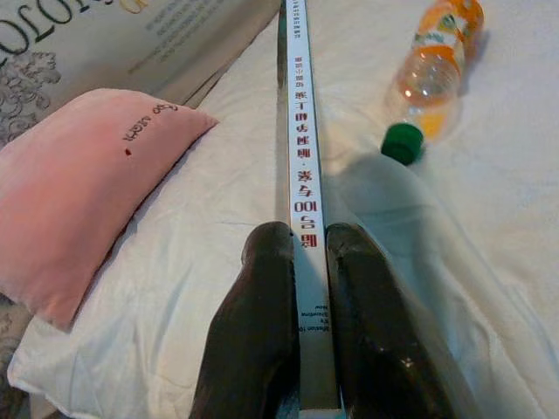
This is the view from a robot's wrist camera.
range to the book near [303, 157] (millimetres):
115
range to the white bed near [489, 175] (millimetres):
243
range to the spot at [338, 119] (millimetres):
408
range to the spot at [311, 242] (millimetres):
95
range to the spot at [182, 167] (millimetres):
563
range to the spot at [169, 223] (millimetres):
465
